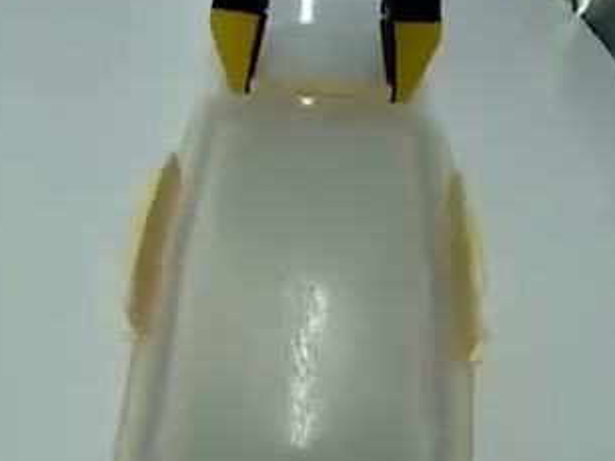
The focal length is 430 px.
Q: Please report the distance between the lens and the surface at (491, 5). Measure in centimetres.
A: Approximately 28.3 cm
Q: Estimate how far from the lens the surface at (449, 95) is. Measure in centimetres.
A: Approximately 20.8 cm
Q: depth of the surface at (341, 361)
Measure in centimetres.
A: Approximately 13.3 cm
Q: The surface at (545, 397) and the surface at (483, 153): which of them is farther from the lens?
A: The surface at (483, 153)
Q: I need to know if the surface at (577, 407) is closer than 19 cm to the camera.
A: Yes
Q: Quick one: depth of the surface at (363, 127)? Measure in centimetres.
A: Approximately 18.9 cm
